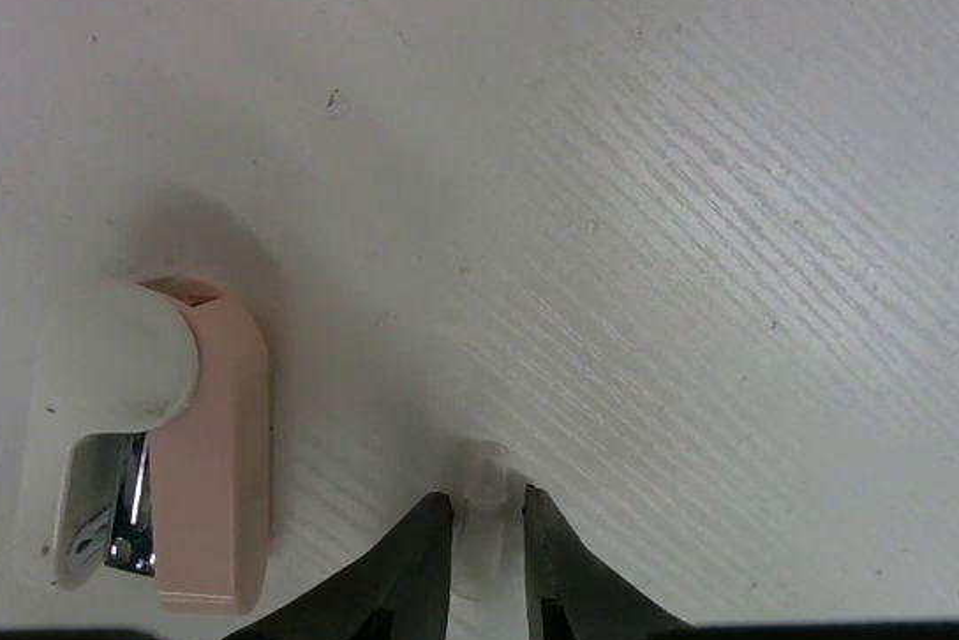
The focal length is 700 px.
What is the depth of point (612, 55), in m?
0.128
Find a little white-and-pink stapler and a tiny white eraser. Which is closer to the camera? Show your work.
Little white-and-pink stapler: at (210, 429), depth ≈ 12.2 cm
Tiny white eraser: at (483, 464), depth ≈ 14.9 cm
Depths: 12.2 < 14.9
Closer: little white-and-pink stapler
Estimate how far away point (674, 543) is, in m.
0.156
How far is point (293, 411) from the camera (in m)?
0.145
